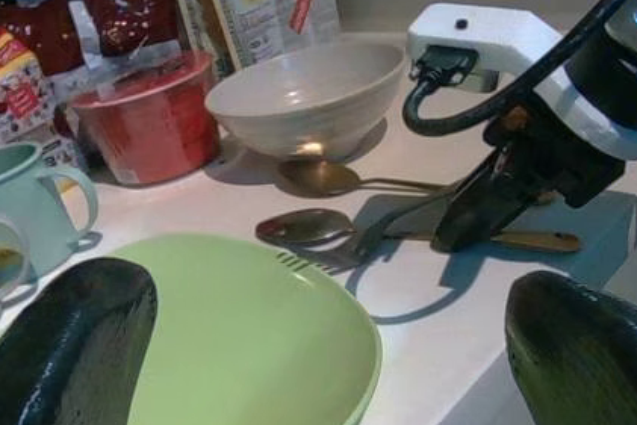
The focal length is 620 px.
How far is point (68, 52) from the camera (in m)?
0.548
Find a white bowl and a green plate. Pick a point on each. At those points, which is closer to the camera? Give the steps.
White bowl: pixel (321, 77), depth: about 53.2 cm
Green plate: pixel (261, 372), depth: about 29.3 cm
Compare the depths: 29.3 < 53.2
Closer to the camera: green plate
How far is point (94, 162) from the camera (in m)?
0.571
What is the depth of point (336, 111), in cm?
41.6
